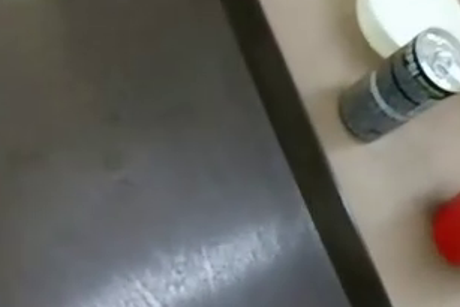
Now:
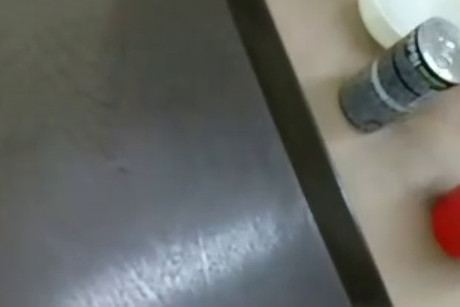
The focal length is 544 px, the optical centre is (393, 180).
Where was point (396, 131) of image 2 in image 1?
[395, 140]
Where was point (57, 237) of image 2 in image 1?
[62, 248]
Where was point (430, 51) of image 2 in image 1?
[428, 61]
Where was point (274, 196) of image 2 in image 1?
[277, 207]
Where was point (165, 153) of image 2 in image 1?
[168, 164]
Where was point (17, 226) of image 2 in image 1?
[22, 238]
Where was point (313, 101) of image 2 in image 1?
[313, 111]
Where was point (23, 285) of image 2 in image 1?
[28, 296]
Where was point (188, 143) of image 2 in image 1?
[190, 154]
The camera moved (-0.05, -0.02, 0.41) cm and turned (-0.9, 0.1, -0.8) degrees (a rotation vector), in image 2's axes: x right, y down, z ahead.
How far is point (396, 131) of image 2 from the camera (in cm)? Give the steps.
Match in image 1: (395, 140)
Lens distortion: small
With the camera's turn undone = (395, 140) rotated by (0.9, -0.1, 0.8) degrees = (395, 131)
Disparity in x = 395 - 396 = -1 px, too small to triangulate
Estimated depth ≈ 47.8 cm
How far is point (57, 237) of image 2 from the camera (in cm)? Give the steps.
Match in image 1: (62, 248)
Lens distortion: too large to triangulate
Estimated depth ≈ 28.5 cm
